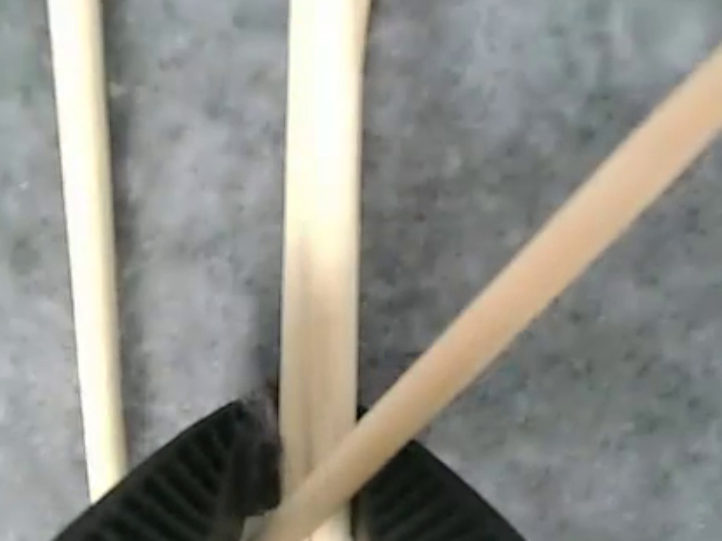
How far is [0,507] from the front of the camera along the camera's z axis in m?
0.127

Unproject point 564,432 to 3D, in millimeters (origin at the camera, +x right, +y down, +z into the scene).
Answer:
(31, 25, 121)

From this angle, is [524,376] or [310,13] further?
[524,376]

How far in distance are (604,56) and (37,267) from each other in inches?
3.11

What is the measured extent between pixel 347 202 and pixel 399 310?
19 millimetres

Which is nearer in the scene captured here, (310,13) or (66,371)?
(310,13)

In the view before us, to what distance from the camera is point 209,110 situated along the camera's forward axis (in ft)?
0.328

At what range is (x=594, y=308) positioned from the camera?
11.2cm

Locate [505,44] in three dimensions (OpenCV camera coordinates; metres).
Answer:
(0.017, -0.027, 0.096)

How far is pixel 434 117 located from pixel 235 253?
0.033 metres

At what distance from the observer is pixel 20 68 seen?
3.82 inches

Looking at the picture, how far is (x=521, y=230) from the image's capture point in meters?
0.106

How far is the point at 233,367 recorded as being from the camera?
116 millimetres

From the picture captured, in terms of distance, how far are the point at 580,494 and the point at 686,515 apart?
0.70 inches

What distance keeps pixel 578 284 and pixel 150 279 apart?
6.0 cm

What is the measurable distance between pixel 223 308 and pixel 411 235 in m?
0.029

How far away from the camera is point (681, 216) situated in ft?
0.347

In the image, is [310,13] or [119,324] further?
[119,324]

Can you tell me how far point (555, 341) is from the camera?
4.49 inches

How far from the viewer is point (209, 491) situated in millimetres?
104

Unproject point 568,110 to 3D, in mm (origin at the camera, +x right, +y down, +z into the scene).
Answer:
(26, -20, 99)
